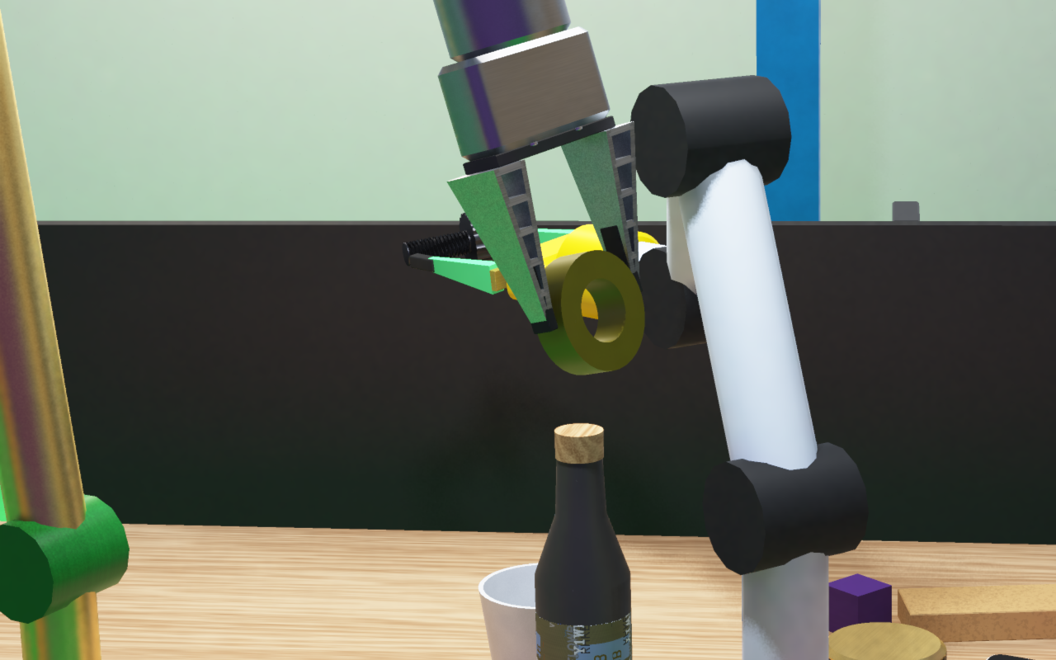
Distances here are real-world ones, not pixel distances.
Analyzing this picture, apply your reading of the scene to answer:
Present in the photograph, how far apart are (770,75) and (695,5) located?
1228 millimetres

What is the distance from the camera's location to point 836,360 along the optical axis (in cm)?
199.7

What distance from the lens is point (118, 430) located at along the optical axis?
211.9 cm

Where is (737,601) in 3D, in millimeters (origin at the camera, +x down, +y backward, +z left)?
(209, -1754, -162)

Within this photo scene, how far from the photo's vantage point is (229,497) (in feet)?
6.947

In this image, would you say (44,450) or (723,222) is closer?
(44,450)

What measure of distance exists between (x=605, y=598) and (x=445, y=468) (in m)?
0.700

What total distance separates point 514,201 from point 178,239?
40.81 inches

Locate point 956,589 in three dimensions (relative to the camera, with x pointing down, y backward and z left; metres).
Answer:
(0.194, -1.701, -0.321)

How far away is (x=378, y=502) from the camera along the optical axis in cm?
209.6

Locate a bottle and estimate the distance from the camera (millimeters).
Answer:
[582, 561], 1387 millimeters

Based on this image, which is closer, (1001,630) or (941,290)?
(1001,630)

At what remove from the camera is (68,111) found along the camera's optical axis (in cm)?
492.4

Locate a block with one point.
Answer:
(859, 601)

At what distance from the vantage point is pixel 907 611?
166.7cm

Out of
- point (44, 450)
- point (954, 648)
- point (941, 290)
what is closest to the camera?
point (44, 450)

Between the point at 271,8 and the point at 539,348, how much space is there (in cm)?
288.4

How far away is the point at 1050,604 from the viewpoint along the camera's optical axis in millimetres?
1664

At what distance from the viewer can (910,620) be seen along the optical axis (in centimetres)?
165.4
